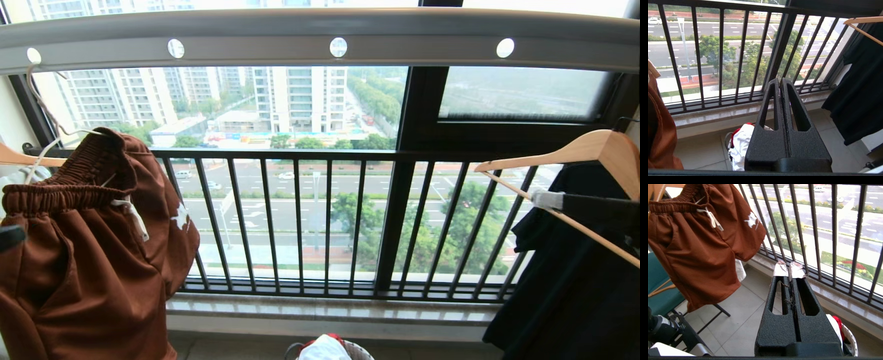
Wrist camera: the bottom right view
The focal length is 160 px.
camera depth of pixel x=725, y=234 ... 23 inches
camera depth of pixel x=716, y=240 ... 22 inches
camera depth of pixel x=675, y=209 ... 19 inches
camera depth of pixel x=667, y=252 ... 18 inches
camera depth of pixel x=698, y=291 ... 22 inches
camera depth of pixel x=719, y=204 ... 22 inches
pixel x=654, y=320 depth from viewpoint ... 22 inches
